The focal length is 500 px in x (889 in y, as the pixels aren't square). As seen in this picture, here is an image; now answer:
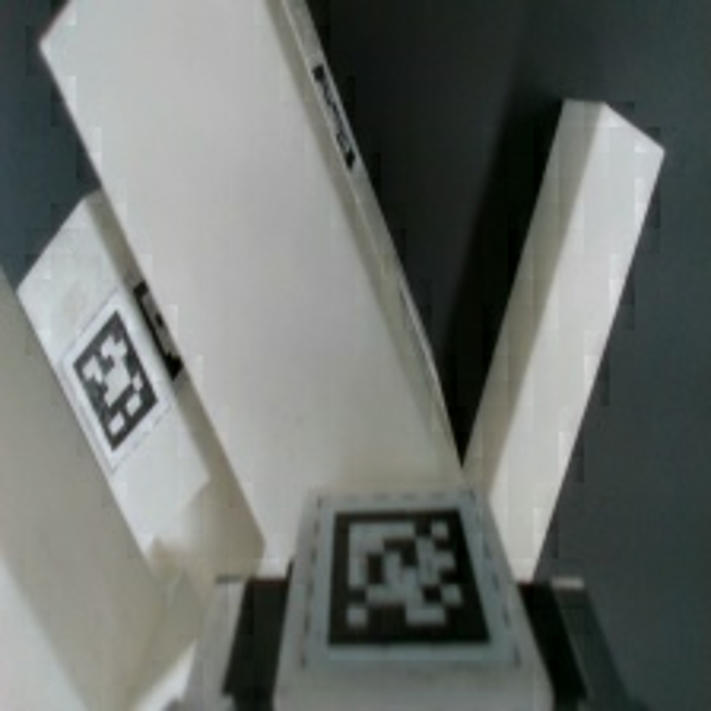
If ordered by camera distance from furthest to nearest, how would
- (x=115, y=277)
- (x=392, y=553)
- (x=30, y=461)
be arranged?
(x=115, y=277)
(x=30, y=461)
(x=392, y=553)

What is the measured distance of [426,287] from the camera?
18.4 centimetres

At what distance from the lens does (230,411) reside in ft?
0.289

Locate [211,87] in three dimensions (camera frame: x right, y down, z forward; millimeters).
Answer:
(-24, -23, 80)

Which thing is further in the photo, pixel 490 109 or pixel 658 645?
pixel 658 645

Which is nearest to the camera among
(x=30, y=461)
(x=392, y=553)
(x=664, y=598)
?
(x=392, y=553)

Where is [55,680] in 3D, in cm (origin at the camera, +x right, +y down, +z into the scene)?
(-6.3, 3.8, 10.4)

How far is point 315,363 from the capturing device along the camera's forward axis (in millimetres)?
86

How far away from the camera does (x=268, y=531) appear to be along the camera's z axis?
0.091 m

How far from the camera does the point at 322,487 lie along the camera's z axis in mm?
90

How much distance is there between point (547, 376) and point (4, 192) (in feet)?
0.622

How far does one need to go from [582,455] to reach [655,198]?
5.9 cm

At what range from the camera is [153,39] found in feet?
0.258

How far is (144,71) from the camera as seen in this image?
3.13 inches

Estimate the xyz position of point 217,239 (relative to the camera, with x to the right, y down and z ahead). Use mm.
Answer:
(-24, -10, 84)

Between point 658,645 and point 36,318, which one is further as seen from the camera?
point 658,645

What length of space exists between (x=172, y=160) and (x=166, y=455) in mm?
97

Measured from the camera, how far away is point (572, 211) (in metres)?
0.149

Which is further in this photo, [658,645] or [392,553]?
[658,645]

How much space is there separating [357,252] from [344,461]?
21 millimetres

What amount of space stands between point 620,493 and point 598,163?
8.8cm

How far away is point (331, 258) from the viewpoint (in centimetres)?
8.4
